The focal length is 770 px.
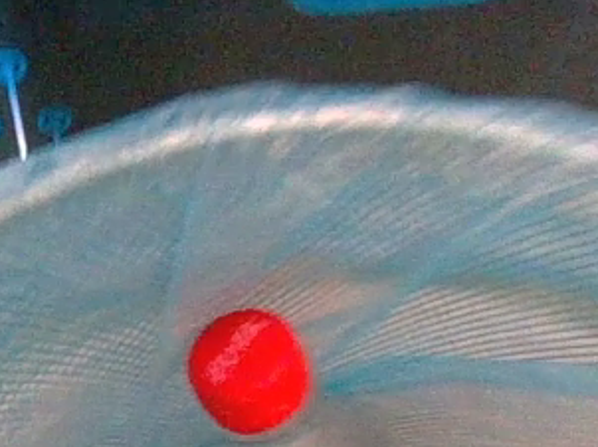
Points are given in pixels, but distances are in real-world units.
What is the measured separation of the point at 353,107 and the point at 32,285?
74mm

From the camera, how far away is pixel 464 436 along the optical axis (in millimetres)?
233

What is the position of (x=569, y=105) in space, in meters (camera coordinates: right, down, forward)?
(0.171, -0.073, 0.518)

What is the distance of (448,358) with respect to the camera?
21.7 cm

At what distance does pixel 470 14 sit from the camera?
1.385ft

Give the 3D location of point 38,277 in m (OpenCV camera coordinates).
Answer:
(-0.052, 0.011, 0.151)

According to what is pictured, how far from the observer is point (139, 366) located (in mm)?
197

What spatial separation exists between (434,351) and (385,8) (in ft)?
0.764

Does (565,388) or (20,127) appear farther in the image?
(20,127)

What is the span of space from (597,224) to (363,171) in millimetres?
51

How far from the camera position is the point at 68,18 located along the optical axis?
0.346 metres

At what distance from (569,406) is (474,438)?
35 millimetres

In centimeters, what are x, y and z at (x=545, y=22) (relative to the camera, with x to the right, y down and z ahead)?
(13.2, -10.7, 44.5)

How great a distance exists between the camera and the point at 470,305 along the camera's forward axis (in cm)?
19.9

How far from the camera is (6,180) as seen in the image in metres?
0.135

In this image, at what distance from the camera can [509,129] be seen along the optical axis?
16.5cm

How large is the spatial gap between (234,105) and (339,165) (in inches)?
1.00

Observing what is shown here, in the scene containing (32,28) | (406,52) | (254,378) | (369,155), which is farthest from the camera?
(406,52)

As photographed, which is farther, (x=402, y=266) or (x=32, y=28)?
(x=32, y=28)

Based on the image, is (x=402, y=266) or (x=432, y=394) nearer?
(x=402, y=266)

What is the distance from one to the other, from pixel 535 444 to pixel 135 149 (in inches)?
5.68

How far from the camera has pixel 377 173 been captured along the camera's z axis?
16.7cm

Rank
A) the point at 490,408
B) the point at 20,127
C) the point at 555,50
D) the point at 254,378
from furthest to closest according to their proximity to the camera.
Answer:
the point at 555,50 > the point at 20,127 > the point at 490,408 > the point at 254,378
